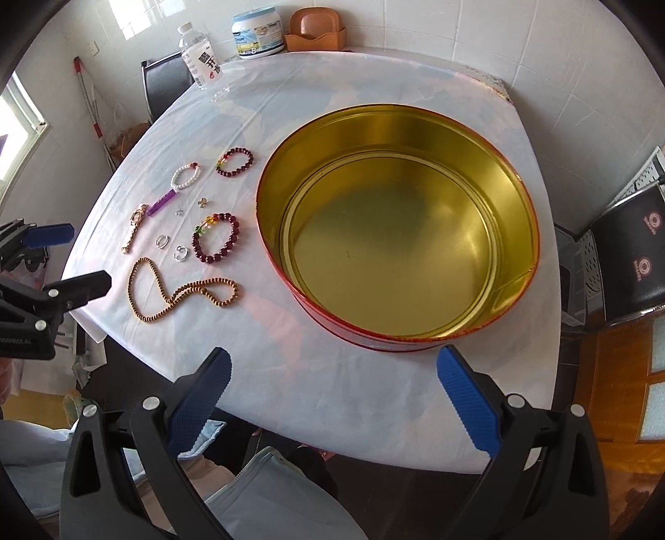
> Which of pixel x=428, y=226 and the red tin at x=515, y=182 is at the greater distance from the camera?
pixel x=428, y=226
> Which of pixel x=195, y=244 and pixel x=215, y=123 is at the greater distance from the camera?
pixel x=215, y=123
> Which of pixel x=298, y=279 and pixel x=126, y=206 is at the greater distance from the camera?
pixel x=126, y=206
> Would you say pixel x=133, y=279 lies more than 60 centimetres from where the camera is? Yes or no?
no
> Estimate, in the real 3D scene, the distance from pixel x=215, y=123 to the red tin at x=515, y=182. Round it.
51 centimetres
